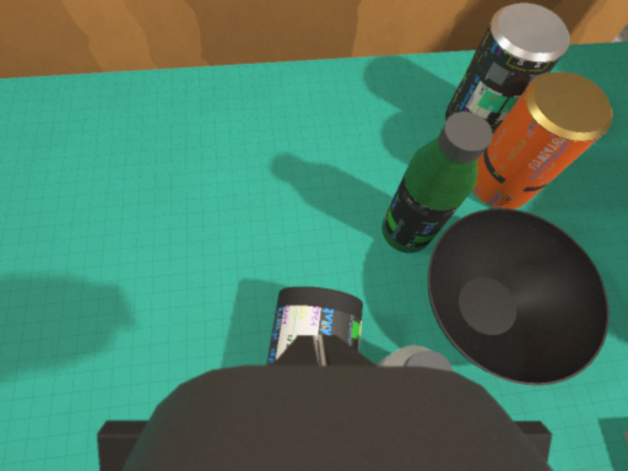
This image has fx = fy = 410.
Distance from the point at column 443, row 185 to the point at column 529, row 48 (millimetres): 152
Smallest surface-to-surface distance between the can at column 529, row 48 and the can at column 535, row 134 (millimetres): 12
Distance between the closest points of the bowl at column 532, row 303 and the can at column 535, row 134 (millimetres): 29
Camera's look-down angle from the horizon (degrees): 67
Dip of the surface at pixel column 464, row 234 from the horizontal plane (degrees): 56
